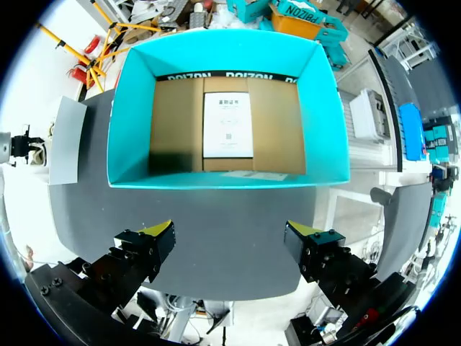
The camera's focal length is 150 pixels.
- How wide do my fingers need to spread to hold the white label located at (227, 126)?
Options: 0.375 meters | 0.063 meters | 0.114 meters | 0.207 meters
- 0.114 meters
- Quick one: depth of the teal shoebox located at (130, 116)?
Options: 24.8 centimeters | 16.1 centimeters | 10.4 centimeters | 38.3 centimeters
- 24.8 centimeters
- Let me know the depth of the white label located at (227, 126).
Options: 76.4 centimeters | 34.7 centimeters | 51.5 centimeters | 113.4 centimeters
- 34.7 centimeters
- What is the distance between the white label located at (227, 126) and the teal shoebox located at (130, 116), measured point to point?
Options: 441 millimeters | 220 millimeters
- 220 millimeters
